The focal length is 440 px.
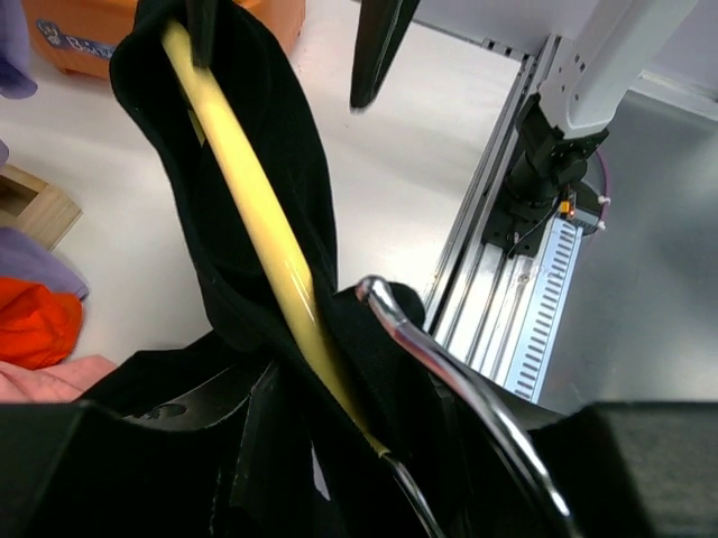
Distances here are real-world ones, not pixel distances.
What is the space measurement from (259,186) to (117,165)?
1.749ft

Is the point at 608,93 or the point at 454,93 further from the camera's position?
the point at 454,93

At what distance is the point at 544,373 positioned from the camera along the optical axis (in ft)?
1.606

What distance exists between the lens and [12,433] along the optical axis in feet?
0.106

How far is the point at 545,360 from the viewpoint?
495 mm

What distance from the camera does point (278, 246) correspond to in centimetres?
11.7

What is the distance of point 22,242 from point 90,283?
75 millimetres

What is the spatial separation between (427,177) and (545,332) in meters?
0.246

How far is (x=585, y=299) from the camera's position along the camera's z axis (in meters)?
0.528

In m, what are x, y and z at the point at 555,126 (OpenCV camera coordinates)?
(0.195, -0.147, 0.434)

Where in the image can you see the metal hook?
[449,359]

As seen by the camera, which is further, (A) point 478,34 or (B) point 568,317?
(A) point 478,34

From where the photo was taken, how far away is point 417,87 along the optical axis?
64.6cm

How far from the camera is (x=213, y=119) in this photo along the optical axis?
0.131 m

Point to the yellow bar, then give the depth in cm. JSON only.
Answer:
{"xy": [259, 224], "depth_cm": 11.9}

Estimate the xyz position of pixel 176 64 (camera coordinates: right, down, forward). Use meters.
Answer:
(-0.058, -0.066, 0.137)

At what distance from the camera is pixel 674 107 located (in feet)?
2.186

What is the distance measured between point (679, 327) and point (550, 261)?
0.169m

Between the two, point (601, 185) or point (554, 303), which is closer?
point (554, 303)
